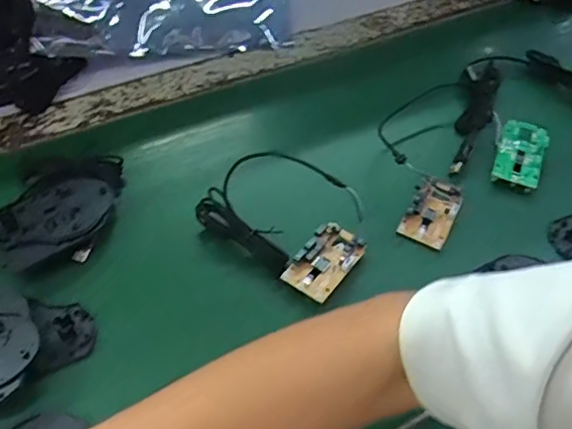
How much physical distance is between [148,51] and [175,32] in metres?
0.040

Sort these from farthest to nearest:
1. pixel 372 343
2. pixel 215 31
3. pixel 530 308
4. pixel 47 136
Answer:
pixel 215 31 > pixel 47 136 > pixel 372 343 > pixel 530 308

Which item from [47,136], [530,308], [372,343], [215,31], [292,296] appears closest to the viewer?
[530,308]

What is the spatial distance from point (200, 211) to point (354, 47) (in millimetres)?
334

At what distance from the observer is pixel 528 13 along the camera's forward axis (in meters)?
0.830

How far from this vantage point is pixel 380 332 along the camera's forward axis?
317 millimetres

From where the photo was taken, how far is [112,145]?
1.997 ft

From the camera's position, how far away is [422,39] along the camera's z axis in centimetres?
75.8

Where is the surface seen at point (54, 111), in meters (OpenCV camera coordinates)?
(-0.256, -0.114, 0.625)

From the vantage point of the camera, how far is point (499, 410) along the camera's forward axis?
0.907 ft

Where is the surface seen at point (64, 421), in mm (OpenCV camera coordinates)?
(-169, 158, 431)

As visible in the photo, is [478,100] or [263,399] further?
[478,100]

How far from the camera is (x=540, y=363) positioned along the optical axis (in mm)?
259

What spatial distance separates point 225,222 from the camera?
52.3 cm

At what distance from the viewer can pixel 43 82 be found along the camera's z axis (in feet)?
2.088

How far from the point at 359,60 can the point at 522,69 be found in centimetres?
19.7

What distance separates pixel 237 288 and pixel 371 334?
0.679 ft

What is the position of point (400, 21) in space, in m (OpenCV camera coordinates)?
(0.154, -0.259, 0.760)

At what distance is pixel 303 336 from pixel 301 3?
0.635 metres

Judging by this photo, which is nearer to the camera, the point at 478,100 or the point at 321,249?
the point at 321,249

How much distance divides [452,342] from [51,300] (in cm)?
34.8

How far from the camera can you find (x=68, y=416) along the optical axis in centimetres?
43.4
